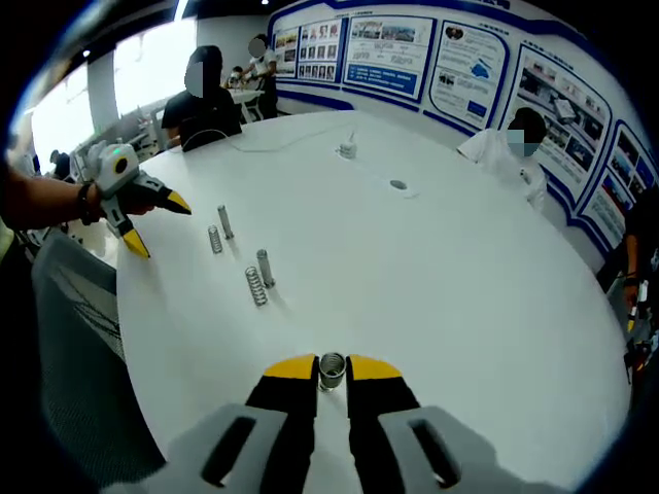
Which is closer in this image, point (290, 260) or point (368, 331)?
point (368, 331)

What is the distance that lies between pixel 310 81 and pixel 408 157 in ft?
10.740

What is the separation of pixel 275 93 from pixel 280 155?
2.245m

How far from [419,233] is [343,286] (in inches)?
7.21

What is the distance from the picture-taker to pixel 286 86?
313.8 cm

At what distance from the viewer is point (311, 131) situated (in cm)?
67.9

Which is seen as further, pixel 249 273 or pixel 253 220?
pixel 253 220

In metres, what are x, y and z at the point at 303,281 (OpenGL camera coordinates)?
(-0.038, -0.035, -0.274)

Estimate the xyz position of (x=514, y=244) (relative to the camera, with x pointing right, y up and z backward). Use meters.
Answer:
(0.435, 0.023, -0.388)

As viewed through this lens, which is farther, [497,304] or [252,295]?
[497,304]

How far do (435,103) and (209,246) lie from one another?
2.289 meters

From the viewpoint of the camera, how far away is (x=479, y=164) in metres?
0.926

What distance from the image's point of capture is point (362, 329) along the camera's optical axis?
0.237 m

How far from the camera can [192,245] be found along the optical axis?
0.294 meters

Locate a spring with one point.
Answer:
(332, 380)

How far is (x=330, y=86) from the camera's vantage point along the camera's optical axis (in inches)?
96.85

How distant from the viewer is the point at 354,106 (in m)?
2.375

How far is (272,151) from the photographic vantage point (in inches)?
21.02
